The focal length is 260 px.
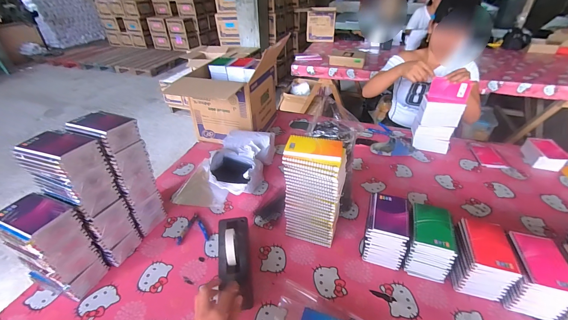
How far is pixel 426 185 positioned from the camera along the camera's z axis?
37.27 inches

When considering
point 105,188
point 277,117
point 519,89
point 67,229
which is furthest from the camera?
point 519,89

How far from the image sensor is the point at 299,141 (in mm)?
634

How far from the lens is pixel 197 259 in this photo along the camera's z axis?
70.2 cm

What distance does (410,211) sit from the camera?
0.670m

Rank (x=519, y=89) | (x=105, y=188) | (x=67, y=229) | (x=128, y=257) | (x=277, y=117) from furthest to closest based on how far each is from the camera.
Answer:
1. (x=519, y=89)
2. (x=277, y=117)
3. (x=128, y=257)
4. (x=105, y=188)
5. (x=67, y=229)

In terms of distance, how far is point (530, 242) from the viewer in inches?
23.07

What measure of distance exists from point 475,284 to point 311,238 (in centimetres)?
39.5

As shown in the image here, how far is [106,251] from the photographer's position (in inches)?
26.05

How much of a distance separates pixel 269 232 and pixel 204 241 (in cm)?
18.7

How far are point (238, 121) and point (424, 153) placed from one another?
79.8 centimetres

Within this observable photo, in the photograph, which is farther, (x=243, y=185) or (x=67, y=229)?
(x=243, y=185)

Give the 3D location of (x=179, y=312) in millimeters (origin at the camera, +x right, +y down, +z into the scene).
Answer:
(-238, 350, 593)

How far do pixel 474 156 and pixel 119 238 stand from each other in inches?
51.41

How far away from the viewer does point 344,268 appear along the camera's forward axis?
2.211 feet

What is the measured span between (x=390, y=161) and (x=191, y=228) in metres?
0.786

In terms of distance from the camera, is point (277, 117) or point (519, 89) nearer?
point (277, 117)

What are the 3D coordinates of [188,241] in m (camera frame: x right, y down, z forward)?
(-0.277, 0.235, 0.753)

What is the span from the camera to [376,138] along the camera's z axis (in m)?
1.203

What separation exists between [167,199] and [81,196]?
1.064ft

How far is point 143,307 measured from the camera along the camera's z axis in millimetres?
607

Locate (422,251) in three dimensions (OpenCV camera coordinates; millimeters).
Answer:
(320, 211, 599)

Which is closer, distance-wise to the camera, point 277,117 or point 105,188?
point 105,188
